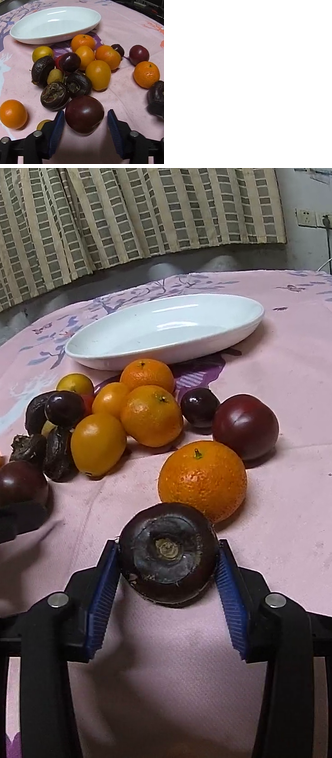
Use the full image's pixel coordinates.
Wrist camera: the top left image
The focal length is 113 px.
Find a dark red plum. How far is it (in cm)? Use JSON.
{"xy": [84, 114], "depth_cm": 10.5}
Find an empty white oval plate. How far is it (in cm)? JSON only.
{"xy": [55, 24], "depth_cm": 29.7}
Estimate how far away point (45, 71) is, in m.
0.147
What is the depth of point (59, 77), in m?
0.151
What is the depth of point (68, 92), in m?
0.136
